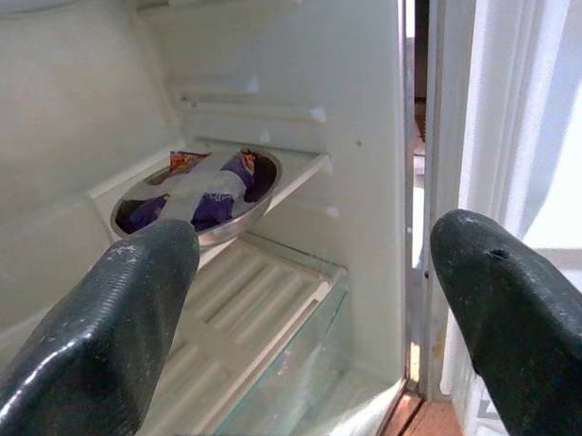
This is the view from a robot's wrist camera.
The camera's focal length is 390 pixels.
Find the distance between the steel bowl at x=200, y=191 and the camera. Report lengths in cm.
34.3 centimeters

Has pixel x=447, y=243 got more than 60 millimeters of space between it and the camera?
yes

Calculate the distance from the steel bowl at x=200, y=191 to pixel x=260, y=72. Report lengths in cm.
16.6 centimeters

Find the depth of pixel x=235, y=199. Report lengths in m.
0.348 meters

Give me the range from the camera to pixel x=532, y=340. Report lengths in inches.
2.6 inches

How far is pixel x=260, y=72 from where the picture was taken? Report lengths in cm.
42.4 centimeters

